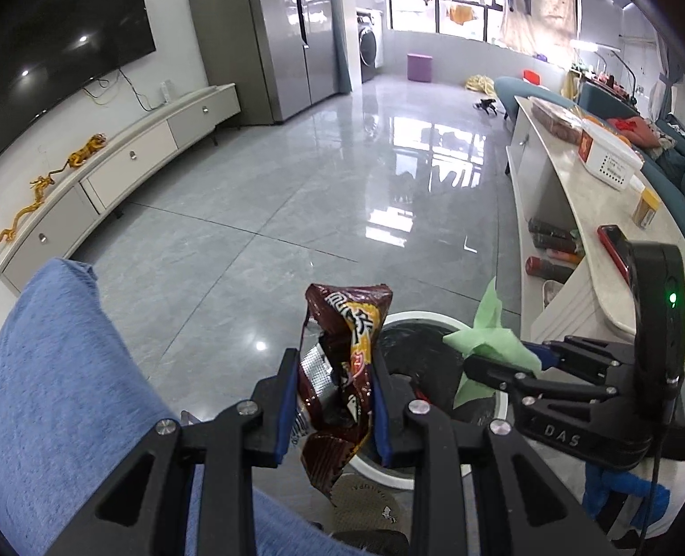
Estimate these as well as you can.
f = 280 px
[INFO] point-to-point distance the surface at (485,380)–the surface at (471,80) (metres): 3.74
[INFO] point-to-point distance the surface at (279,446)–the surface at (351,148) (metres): 1.45
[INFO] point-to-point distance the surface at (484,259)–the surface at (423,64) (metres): 3.03
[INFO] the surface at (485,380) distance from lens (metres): 0.15
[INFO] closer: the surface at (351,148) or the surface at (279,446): surface at (279,446)
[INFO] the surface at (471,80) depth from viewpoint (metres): 2.46
